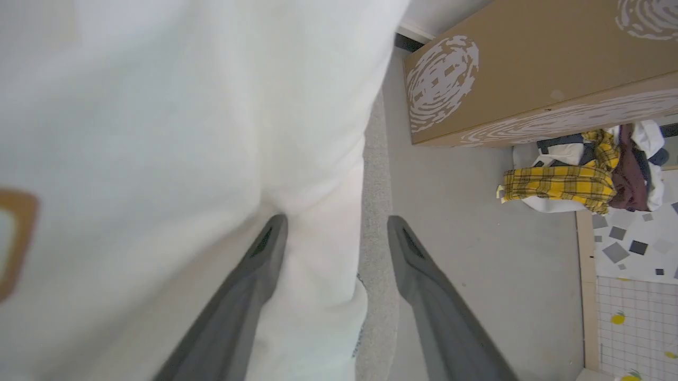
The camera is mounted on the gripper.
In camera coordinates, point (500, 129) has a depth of 60 cm.
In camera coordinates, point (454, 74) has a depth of 60 cm.
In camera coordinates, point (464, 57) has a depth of 58 cm.
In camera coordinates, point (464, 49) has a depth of 58 cm.
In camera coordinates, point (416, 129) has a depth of 70 cm.
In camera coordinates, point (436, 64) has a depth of 64 cm.
